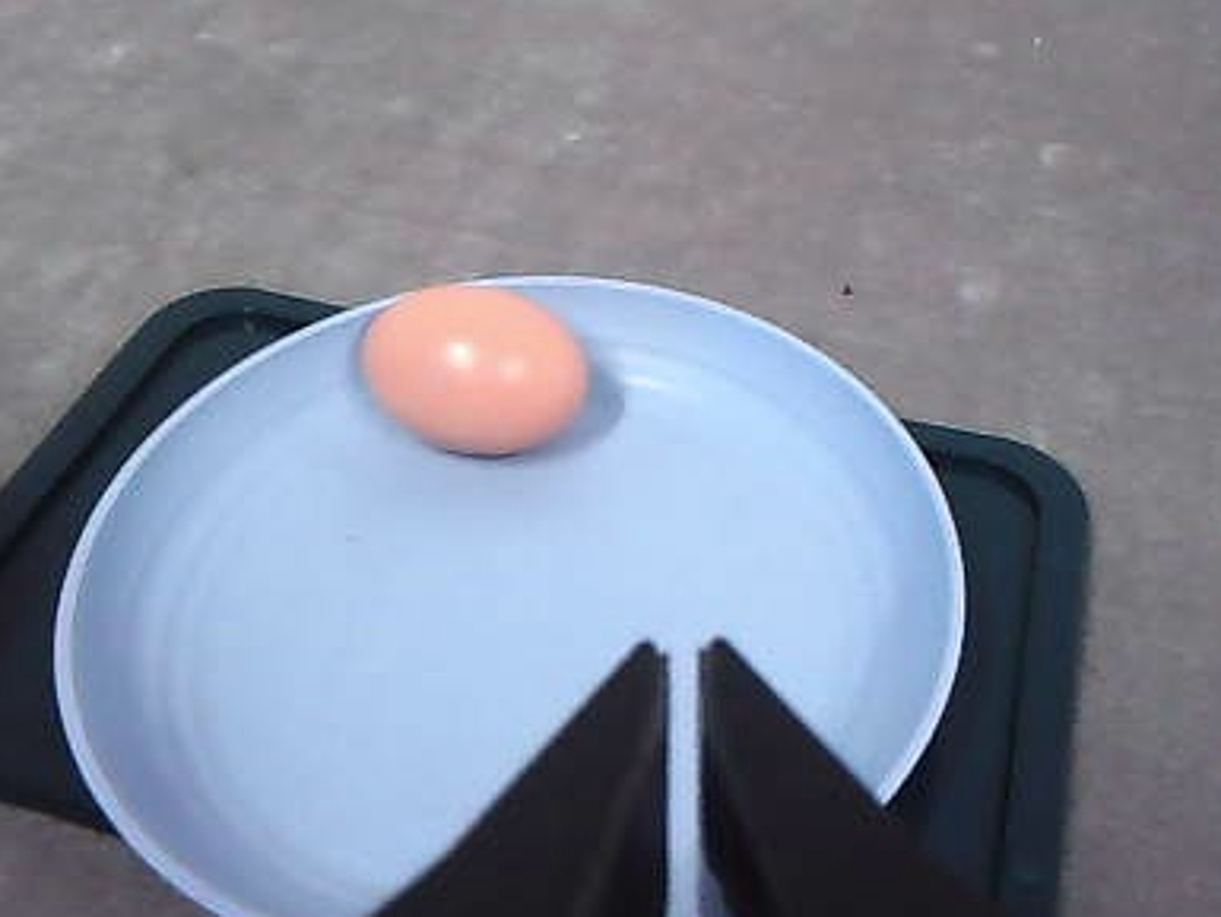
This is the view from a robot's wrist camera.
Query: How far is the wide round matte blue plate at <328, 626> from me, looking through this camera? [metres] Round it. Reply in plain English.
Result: The depth of the wide round matte blue plate at <328, 626> is 0.33 metres.
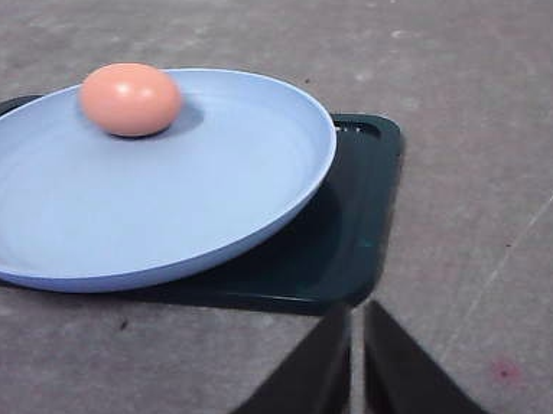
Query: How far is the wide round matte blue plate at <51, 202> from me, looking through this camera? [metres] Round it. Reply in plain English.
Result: The depth of the wide round matte blue plate at <51, 202> is 0.34 metres.
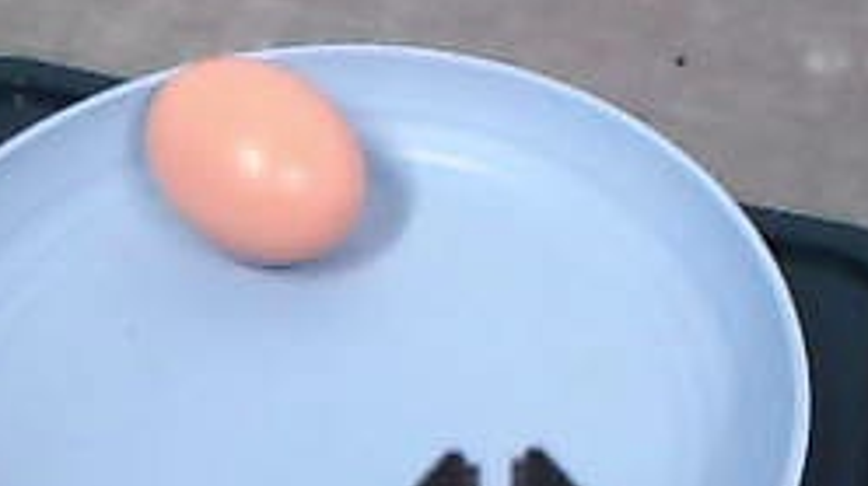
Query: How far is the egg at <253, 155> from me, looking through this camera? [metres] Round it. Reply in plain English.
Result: The depth of the egg at <253, 155> is 0.35 metres.
